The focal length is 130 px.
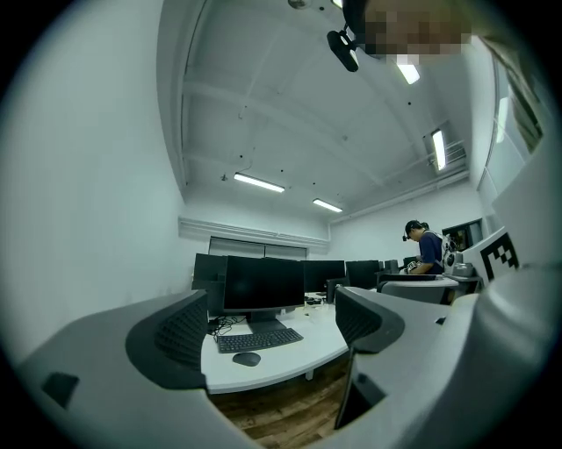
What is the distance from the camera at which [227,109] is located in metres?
1.782

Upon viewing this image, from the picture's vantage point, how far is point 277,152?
2764mm

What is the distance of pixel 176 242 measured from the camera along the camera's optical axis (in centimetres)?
304.6

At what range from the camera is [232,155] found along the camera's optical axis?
2.814m

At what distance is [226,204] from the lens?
381.5 centimetres

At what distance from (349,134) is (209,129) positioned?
9.150 feet

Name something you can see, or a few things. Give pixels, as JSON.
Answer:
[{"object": "person", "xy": [428, 249]}, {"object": "mouse", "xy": [246, 358]}]

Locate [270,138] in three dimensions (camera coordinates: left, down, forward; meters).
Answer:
(0.194, -1.799, 2.436)

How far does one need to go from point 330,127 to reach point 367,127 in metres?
0.756

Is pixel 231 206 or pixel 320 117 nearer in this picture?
pixel 320 117

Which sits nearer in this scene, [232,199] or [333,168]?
[333,168]

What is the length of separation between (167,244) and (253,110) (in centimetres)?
309.9

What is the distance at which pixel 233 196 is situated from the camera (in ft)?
12.985

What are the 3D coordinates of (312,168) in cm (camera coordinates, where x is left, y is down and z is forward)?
(-84.8, -149.7, 323.2)

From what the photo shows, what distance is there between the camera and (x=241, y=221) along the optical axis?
3909mm

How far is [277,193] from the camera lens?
4181 mm

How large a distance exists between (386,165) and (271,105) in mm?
3121
